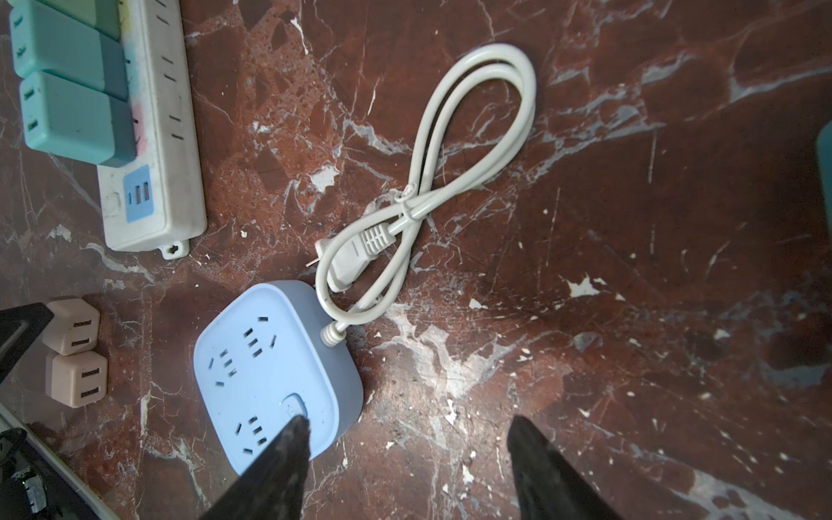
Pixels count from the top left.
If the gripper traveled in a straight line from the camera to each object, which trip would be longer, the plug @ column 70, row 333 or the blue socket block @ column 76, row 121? The plug.
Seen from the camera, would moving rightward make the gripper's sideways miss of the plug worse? Yes.
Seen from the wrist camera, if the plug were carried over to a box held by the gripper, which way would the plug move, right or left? Right.
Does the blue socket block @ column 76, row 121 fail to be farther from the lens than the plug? Yes.
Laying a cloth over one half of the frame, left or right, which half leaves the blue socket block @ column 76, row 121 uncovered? Right.
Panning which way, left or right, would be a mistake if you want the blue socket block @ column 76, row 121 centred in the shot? Right.
